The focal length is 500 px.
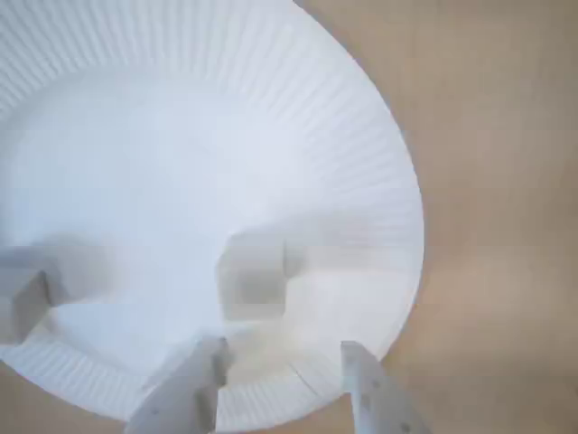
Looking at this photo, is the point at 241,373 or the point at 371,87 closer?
the point at 371,87

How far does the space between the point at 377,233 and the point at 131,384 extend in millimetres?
121

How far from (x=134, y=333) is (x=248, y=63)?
0.11 metres

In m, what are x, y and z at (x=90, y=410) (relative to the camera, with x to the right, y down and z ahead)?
(-0.109, 0.091, 0.189)

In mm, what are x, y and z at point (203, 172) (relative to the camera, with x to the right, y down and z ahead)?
(-36, -12, 143)

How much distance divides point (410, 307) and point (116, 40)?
122mm

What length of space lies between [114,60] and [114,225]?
5.6 centimetres

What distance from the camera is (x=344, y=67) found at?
0.12 meters

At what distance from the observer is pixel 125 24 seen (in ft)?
0.38

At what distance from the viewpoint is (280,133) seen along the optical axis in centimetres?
13.7

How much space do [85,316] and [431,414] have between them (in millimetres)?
146

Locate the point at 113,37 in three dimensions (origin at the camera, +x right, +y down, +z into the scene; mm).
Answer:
(-58, -49, 117)

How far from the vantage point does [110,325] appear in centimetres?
16.9

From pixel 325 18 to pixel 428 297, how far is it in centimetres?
9.7

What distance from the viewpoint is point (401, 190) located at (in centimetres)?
14.0

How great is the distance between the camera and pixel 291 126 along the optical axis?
136 millimetres

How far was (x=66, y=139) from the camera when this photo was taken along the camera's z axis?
13.8cm

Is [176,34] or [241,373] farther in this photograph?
[241,373]

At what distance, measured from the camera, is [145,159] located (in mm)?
142

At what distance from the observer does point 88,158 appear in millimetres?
141
